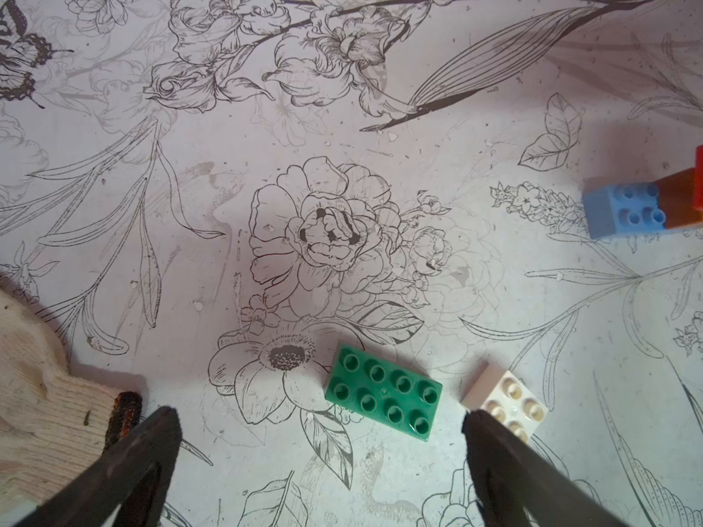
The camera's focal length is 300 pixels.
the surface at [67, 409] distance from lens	0.159 meters
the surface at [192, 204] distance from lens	0.195 meters
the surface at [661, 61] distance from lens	0.257 meters
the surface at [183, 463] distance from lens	0.174 meters
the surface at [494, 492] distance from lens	0.087 meters
